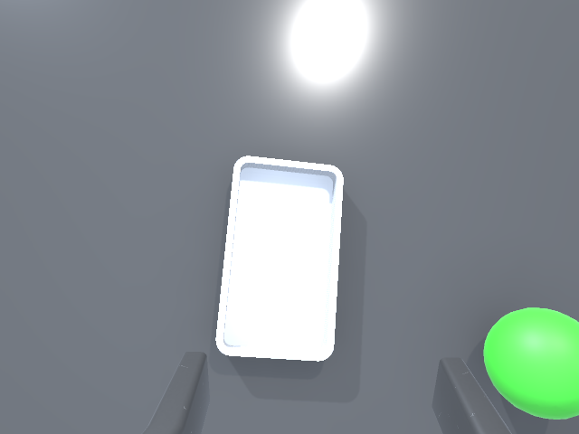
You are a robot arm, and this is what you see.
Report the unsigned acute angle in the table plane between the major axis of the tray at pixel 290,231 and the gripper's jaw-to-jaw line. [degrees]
87°.
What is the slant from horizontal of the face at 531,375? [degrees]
50°.
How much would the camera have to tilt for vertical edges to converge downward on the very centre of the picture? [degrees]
11°.
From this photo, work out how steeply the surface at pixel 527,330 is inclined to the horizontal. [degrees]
62°.
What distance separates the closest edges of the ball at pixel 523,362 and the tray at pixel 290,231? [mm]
64 mm.
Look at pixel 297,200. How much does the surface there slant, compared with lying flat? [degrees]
0°.
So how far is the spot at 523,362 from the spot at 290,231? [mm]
104 mm.
